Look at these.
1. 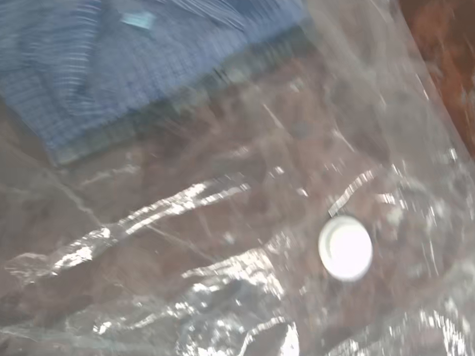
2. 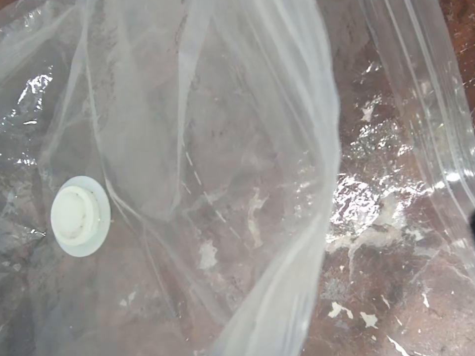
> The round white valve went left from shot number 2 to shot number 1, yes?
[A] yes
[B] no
B
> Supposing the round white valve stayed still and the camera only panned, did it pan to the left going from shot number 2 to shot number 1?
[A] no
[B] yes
B
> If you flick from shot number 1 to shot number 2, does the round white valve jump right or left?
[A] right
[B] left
B
